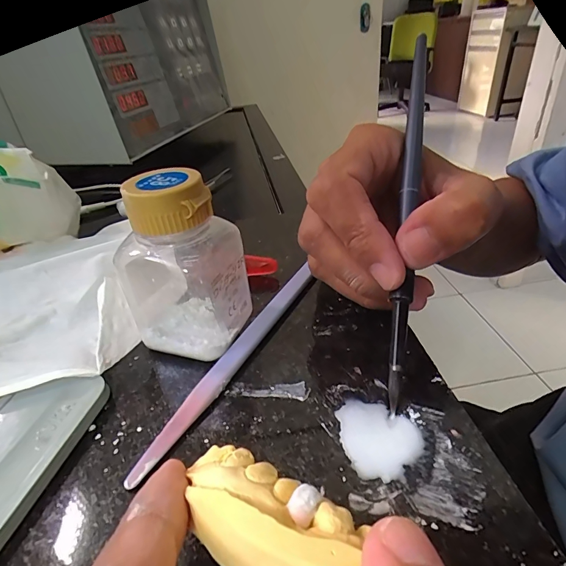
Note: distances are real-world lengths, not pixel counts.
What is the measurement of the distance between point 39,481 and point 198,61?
0.60m

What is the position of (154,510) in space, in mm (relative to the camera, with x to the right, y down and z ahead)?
(-27, 47, 78)

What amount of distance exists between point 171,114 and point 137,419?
450 mm

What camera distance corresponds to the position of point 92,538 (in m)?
0.10

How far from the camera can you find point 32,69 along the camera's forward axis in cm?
33.1

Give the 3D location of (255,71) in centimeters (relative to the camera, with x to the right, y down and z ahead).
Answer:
(-5.8, -44.6, 78.9)

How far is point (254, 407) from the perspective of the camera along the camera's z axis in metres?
0.14

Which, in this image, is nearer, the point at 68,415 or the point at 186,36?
the point at 68,415

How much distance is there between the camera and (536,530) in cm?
9.7

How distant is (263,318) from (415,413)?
7.6 cm

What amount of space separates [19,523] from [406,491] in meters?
0.11

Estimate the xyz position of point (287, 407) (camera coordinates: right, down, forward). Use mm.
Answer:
(2, 45, 136)

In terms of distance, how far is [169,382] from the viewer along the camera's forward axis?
0.493ft

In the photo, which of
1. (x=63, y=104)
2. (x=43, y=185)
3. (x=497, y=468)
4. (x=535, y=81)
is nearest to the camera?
(x=497, y=468)

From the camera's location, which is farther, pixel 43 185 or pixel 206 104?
pixel 206 104

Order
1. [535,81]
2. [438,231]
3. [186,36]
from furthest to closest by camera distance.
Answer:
[535,81], [186,36], [438,231]

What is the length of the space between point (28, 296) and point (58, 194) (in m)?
0.10

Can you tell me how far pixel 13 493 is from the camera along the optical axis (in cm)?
11.2

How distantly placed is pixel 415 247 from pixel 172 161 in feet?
1.50

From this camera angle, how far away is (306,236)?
15.4 cm

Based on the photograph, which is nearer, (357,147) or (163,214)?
(163,214)

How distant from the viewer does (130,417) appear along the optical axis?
13.8 cm

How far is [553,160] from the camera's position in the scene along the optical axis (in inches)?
12.85
